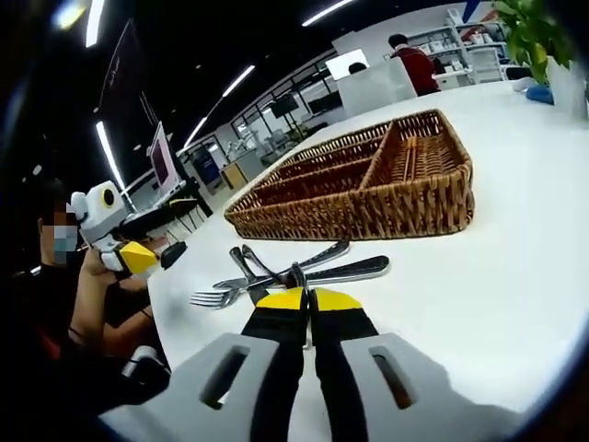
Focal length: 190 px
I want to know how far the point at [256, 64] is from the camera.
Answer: 356cm
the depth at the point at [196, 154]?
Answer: 511cm
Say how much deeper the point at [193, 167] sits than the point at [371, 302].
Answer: 501cm
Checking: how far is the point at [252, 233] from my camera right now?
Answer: 29cm
